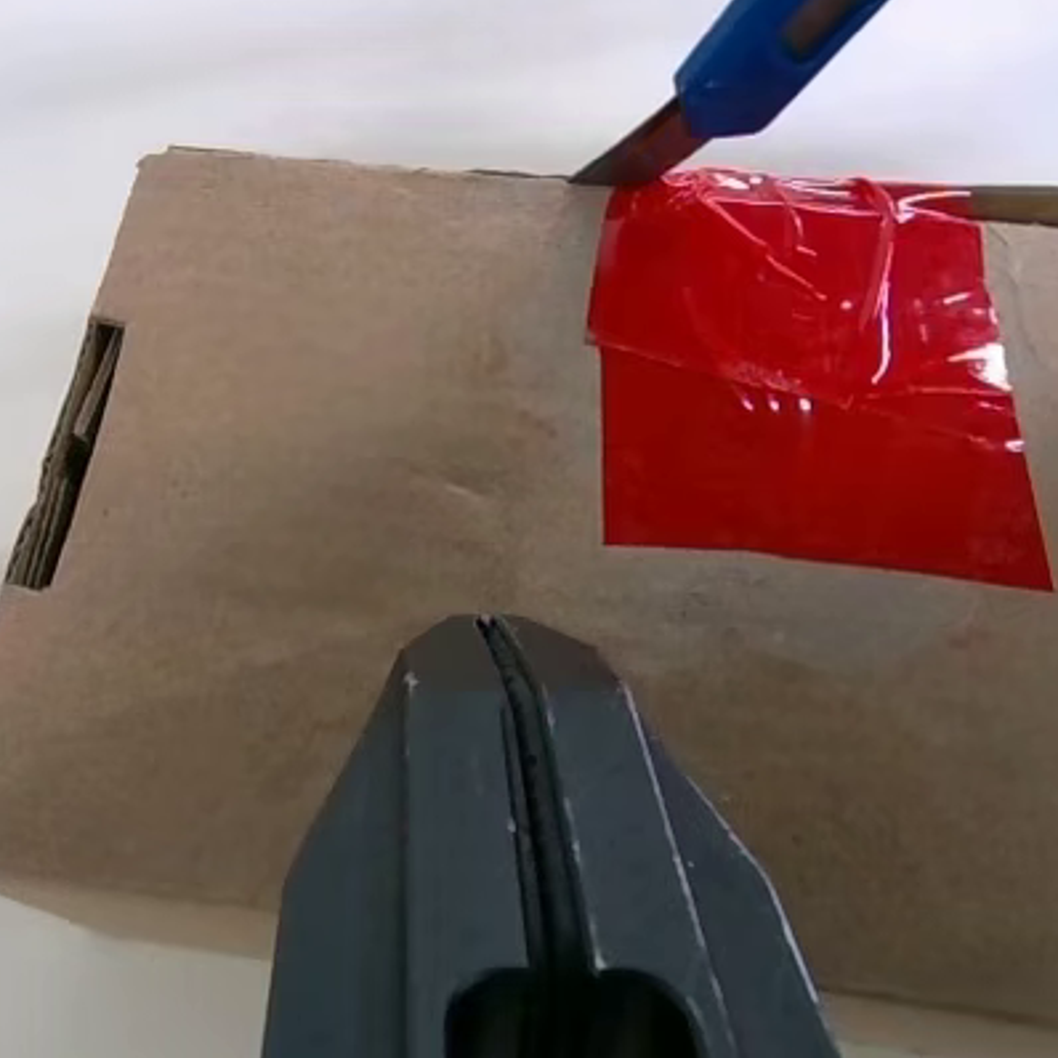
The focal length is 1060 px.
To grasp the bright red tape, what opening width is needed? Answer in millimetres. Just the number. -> 45
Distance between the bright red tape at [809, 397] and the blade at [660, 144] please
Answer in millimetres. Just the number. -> 37
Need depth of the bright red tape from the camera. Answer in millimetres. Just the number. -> 115
